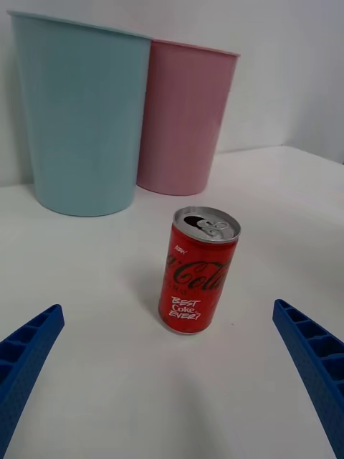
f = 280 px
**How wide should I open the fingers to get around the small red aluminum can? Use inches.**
1.9

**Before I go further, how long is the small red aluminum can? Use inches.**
4.4

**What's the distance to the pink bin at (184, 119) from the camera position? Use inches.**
16.4

